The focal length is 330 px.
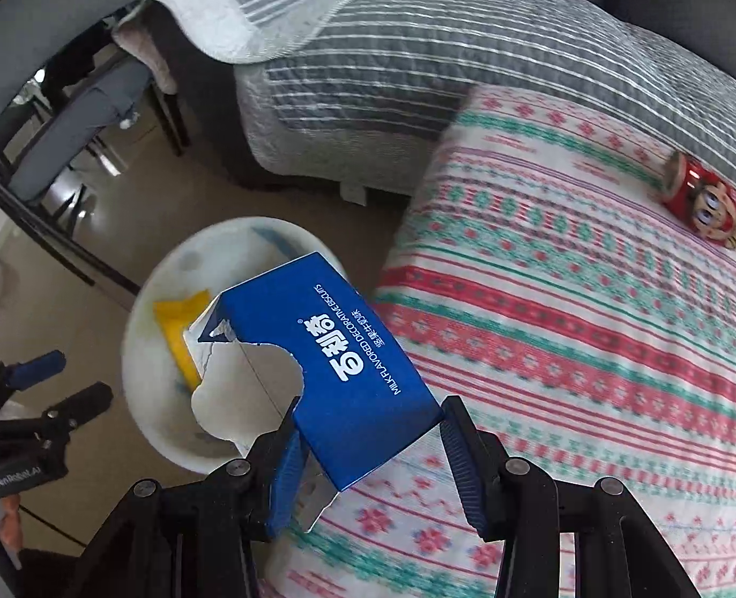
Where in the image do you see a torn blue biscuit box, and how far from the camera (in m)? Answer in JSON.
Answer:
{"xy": [344, 368], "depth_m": 0.108}

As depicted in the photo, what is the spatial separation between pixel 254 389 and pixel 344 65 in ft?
1.226

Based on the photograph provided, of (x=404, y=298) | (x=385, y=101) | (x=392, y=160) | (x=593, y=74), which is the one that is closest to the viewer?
(x=404, y=298)

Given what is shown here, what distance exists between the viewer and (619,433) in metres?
0.123

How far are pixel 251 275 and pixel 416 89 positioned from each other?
0.268 metres

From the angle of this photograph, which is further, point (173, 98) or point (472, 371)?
point (173, 98)

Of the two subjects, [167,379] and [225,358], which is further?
[167,379]

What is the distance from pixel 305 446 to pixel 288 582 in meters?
0.097

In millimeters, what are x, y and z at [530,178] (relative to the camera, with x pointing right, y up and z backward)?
(112, 86, -200)

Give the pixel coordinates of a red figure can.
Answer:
(708, 201)

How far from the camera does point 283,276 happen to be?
0.129 meters

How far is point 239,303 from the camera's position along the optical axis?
0.118 metres

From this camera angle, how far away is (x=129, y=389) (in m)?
0.192

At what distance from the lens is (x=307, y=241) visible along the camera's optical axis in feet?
0.737

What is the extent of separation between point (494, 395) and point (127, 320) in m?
0.789

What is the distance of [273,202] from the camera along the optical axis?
690 millimetres

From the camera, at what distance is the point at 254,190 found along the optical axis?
722 millimetres

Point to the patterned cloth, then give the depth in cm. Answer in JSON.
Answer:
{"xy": [617, 373], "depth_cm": 13.7}

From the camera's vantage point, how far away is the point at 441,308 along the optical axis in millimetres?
170

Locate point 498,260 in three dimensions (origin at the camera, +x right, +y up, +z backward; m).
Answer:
(0.074, 0.022, -0.176)

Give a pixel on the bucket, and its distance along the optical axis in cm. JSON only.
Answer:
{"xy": [162, 277], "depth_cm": 23.5}
